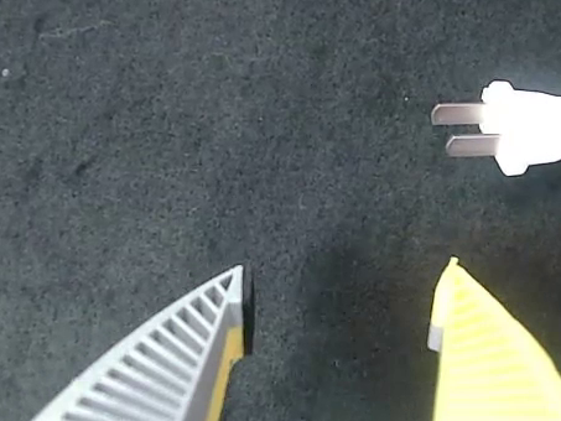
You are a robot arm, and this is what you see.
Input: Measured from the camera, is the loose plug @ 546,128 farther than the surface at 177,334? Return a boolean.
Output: true
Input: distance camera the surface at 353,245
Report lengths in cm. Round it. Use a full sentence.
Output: In camera coordinates, the surface at 353,245 has a depth of 15 cm.
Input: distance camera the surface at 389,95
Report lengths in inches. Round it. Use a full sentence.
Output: The range from the camera to the surface at 389,95 is 6 in.
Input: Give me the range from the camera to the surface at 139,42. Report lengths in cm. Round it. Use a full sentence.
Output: The distance from the camera to the surface at 139,42 is 16 cm.
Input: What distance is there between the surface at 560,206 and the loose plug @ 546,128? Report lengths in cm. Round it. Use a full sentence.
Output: A straight line from the surface at 560,206 to the loose plug @ 546,128 would be 2 cm long.
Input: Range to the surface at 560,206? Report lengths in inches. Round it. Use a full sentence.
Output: The surface at 560,206 is at a depth of 6 in.
